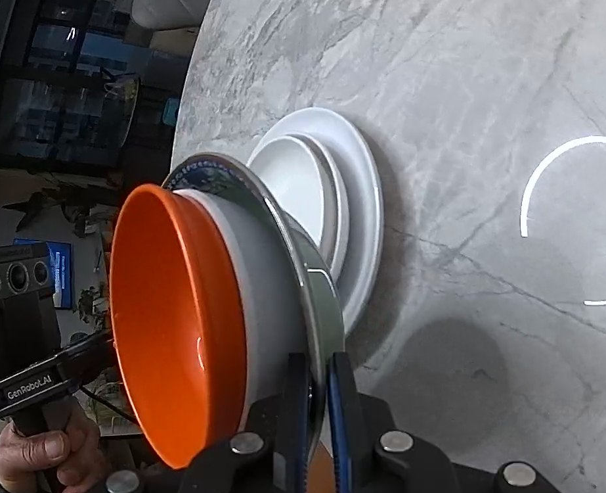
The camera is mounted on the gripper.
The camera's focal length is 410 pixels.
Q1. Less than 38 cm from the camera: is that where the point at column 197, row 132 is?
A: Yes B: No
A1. B

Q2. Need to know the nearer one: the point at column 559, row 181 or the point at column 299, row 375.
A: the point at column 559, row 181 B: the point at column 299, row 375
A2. B

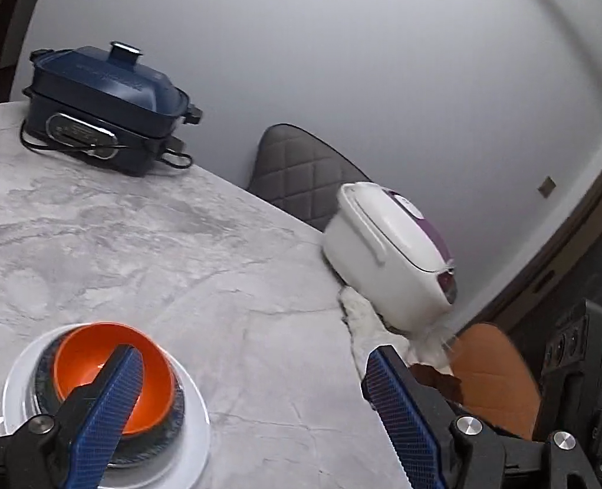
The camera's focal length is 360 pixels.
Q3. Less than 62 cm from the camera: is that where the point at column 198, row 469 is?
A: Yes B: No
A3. A

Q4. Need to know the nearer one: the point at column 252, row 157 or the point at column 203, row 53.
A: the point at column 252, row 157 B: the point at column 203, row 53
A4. B

